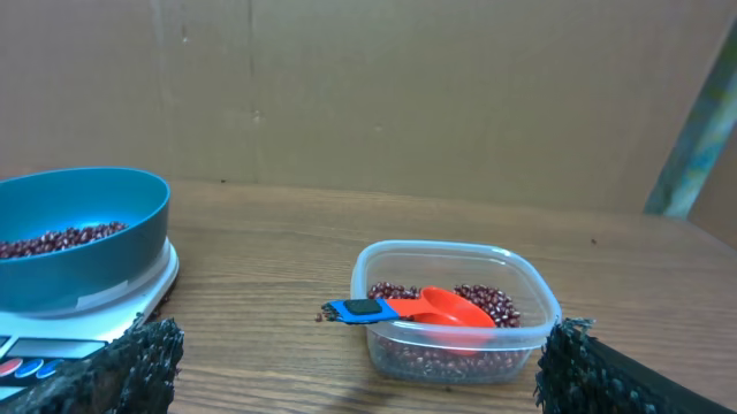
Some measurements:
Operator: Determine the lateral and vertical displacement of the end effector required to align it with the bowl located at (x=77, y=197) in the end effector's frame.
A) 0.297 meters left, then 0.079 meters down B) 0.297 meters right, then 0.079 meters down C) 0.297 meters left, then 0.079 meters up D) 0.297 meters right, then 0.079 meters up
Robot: A
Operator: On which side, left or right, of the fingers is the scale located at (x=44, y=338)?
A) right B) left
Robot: B
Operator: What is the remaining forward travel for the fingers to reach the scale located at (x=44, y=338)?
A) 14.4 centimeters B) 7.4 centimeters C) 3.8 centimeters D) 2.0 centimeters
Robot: A
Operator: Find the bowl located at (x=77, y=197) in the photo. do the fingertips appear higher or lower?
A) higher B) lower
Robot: B
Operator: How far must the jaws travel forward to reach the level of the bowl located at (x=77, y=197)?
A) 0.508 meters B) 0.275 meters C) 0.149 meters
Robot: B
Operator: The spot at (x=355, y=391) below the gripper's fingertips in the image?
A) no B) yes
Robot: B
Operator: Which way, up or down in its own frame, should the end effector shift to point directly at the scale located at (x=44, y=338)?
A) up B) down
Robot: B
